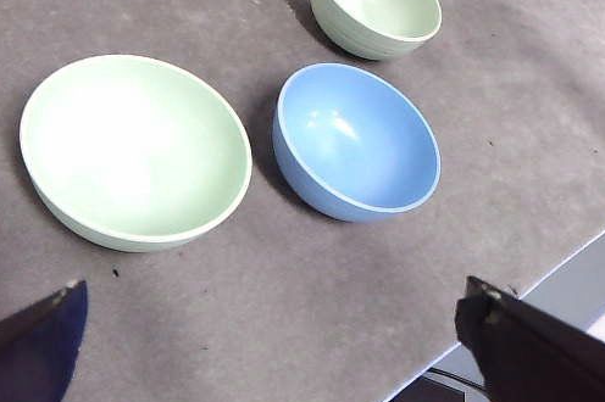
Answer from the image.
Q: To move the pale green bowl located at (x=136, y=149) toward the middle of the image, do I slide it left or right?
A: Right
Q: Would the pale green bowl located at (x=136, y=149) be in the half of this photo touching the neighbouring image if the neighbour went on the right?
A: No
